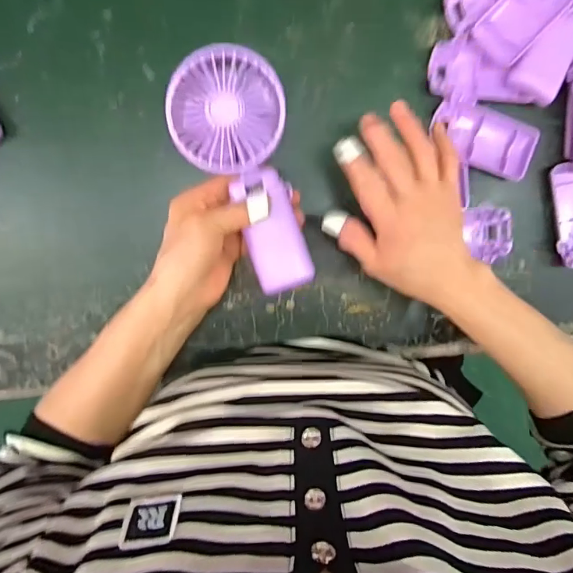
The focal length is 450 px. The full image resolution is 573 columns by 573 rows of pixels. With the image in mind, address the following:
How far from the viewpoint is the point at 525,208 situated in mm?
421

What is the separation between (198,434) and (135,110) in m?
0.27

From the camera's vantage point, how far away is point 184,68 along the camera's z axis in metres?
0.33

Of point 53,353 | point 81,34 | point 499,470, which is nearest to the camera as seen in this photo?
point 499,470

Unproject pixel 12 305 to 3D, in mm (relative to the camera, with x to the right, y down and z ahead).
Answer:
(-247, 17, 414)

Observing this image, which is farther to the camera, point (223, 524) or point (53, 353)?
point (53, 353)

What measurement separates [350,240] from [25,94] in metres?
0.29

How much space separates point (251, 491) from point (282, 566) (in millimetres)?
45

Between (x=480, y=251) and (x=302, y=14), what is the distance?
0.847ft

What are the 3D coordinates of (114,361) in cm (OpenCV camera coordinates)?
(-13.2, 5.7, 35.0)

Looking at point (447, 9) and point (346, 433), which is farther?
point (447, 9)

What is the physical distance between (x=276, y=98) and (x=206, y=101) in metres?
0.05

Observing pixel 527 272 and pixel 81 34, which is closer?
pixel 81 34

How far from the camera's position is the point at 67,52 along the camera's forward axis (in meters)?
0.37

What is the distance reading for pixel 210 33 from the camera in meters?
0.38

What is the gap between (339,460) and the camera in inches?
10.44

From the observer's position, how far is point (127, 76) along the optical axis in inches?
14.95

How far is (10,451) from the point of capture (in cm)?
35.2

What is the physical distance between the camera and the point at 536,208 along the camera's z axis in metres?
0.42

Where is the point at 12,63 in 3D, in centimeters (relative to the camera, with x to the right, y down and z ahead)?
(-22.4, -18.3, 37.3)

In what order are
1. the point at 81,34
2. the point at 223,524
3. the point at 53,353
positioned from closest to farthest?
the point at 223,524
the point at 81,34
the point at 53,353

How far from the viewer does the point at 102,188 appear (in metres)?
0.40
